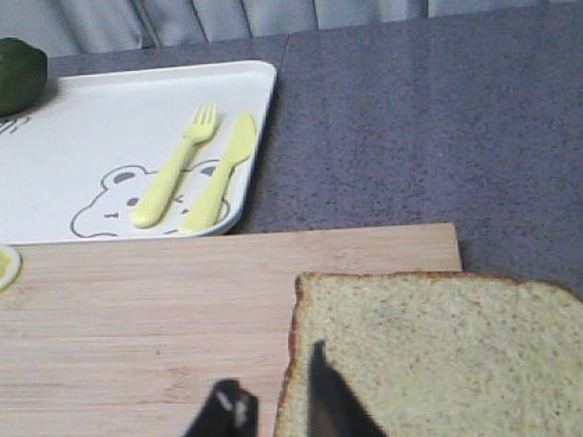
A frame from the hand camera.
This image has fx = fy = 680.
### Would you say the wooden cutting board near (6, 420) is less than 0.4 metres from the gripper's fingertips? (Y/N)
Y

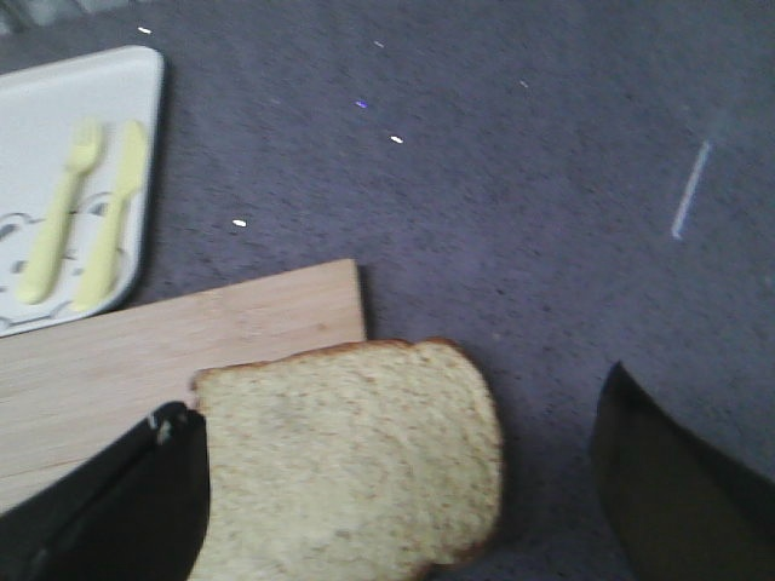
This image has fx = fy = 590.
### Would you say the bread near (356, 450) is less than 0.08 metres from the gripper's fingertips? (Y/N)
N

